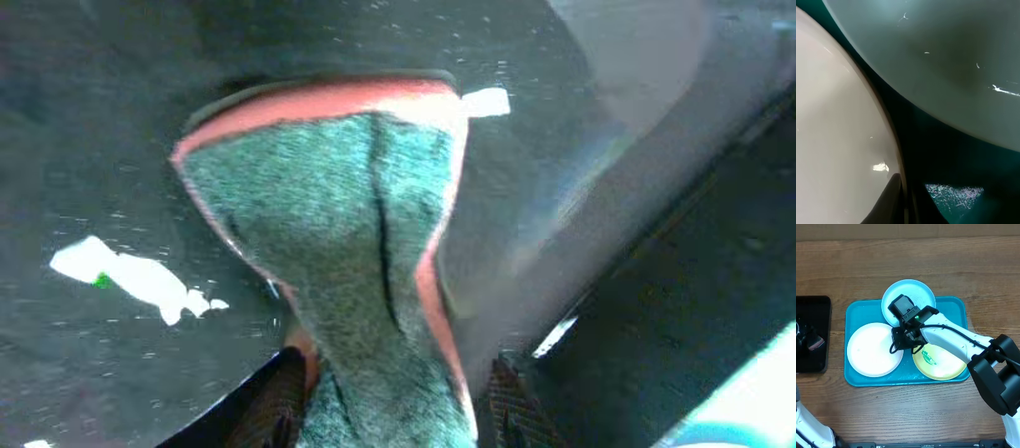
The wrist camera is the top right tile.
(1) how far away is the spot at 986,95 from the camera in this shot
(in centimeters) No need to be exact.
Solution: The camera is 9 cm from the spot at 986,95.
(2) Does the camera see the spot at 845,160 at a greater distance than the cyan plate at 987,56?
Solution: Yep.
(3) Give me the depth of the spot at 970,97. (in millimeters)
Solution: 88 mm.
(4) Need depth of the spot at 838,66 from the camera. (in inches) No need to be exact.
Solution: 4 in.
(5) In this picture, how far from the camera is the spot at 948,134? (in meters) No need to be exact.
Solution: 0.10 m from the camera.
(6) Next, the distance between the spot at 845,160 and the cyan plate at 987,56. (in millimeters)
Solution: My estimate is 90 mm.
